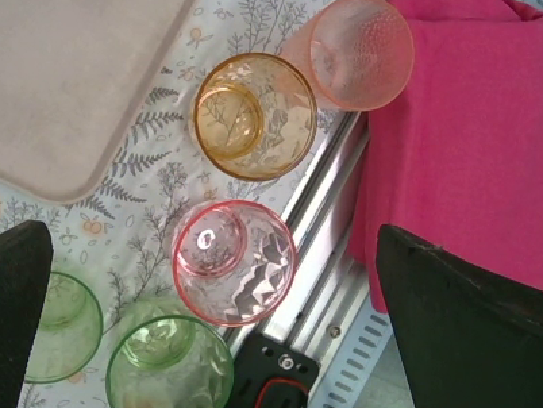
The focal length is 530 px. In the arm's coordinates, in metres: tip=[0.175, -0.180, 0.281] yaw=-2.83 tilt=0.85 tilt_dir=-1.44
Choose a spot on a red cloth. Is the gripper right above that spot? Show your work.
Red cloth: at (469, 151)
Where the gripper would land: (145, 179)
Error right in the image: about 0.255 m
Error up in the image: about 0.022 m
Image right, in the arm's axes = (cos(yaw), sin(yaw)) = (cos(-2.83), sin(-2.83)) = (-0.952, -0.307)
Image up, in the arm's axes = (-sin(yaw), cos(yaw)) = (0.307, -0.952)
Move = error right * image right + error up * image up = 0.255 * (-0.952, -0.307) + 0.022 * (0.307, -0.952) = (-0.236, -0.099) m
New position = tip + move = (0.175, -0.180) + (-0.236, -0.099) = (-0.061, -0.279) m
Length of the move = sqrt((-0.236)^2 + (-0.099)^2) = 0.256 m
Lined up (within 0.02 m)? 0.256 >= 0.02, so no
